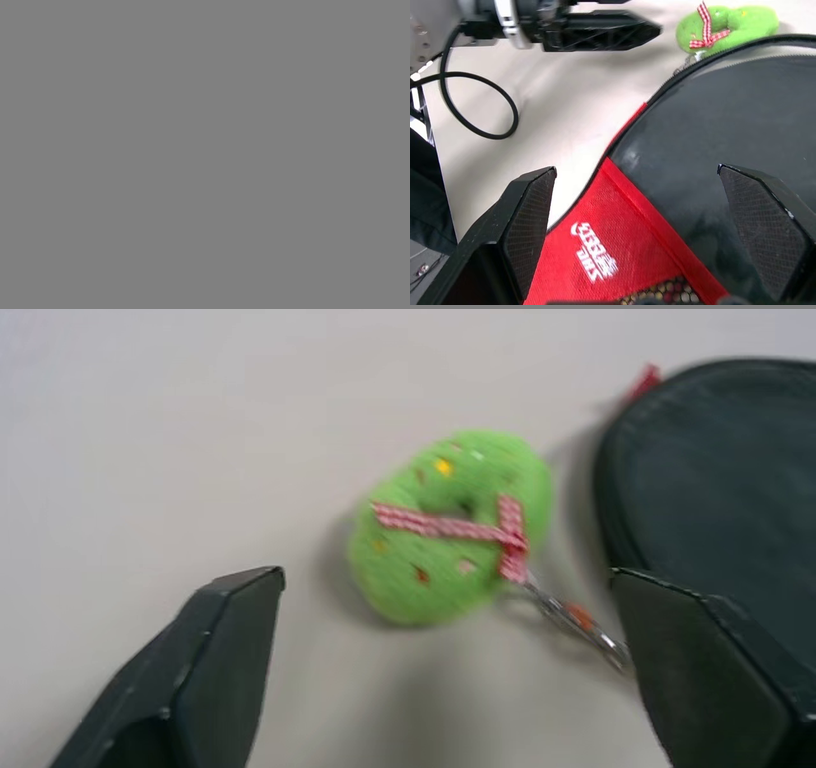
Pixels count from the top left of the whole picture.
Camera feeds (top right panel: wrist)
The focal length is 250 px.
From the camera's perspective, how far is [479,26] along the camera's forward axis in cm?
18.9

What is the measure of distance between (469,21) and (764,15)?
23.0cm

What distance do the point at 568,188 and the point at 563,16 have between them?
0.447 ft

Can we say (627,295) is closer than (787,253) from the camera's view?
No

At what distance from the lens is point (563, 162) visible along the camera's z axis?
0.23 m

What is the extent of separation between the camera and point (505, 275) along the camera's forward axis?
6.3 cm

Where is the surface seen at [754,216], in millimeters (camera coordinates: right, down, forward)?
(46, 20, 80)

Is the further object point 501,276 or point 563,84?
point 563,84

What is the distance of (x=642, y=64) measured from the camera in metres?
0.25

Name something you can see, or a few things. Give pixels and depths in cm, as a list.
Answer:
- white logo (594, 249): 14.7 cm

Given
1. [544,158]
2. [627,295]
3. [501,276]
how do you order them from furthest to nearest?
[544,158], [627,295], [501,276]

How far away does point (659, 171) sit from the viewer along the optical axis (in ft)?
0.57

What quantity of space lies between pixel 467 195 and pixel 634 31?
0.22 m

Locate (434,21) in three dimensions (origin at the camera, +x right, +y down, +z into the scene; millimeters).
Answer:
(-132, -98, 186)

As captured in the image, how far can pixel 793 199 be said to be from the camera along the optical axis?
0.07 m

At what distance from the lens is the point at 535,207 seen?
81 mm

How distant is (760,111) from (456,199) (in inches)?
11.08

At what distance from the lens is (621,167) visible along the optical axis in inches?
7.33
